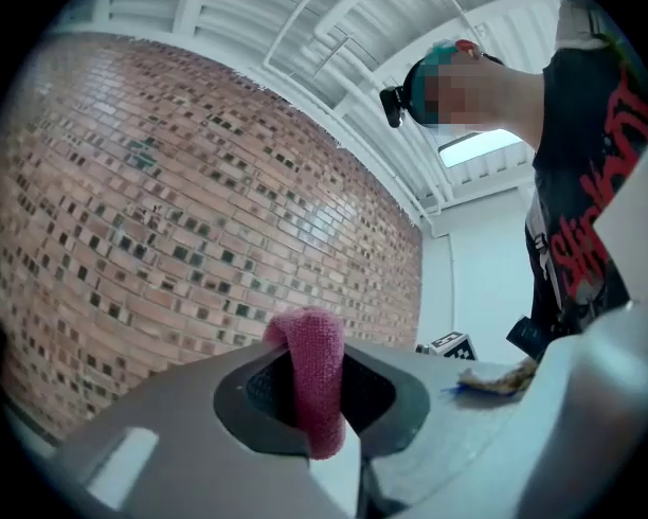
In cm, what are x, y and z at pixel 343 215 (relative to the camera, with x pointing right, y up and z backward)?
(13.1, 29.6, -104.7)

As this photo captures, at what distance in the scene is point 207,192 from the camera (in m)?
0.580

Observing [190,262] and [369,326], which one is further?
[369,326]

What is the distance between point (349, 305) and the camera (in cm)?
97.8

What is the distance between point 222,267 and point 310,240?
457 millimetres

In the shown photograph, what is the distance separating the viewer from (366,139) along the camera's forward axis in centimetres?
142.6

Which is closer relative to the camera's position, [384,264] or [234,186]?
[234,186]

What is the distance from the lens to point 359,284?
3.451ft

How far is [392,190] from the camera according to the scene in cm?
154.8

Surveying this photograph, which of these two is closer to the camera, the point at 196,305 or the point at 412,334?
the point at 196,305

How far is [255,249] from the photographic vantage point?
27.14 inches

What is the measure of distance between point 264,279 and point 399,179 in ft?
4.887

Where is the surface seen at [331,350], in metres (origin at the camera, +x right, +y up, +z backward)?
(0.004, -0.047, -0.077)

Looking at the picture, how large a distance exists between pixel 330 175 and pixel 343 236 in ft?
1.461

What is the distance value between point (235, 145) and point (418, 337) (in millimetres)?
2207

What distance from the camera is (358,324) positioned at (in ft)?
3.287

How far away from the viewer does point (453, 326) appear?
4.049ft

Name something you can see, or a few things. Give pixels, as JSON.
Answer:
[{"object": "cloth", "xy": [316, 405]}]
